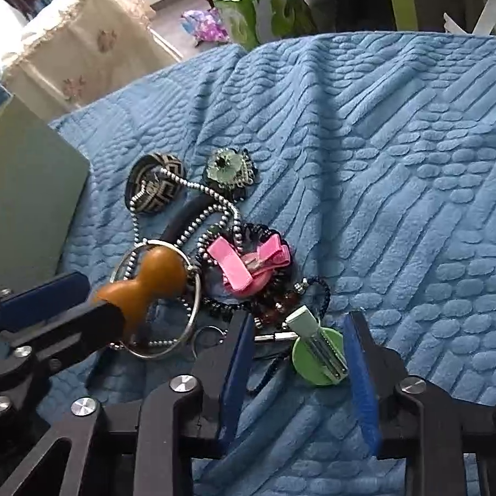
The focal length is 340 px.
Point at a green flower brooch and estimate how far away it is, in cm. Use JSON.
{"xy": [229, 167], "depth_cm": 19.2}
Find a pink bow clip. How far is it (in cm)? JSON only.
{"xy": [253, 260], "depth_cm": 15.5}
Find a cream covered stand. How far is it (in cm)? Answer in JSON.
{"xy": [91, 27], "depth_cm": 49.9}
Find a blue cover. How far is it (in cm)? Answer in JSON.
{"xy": [491, 208], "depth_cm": 14.9}
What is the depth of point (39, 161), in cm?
21.2
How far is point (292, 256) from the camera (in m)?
0.161
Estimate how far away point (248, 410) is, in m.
0.133
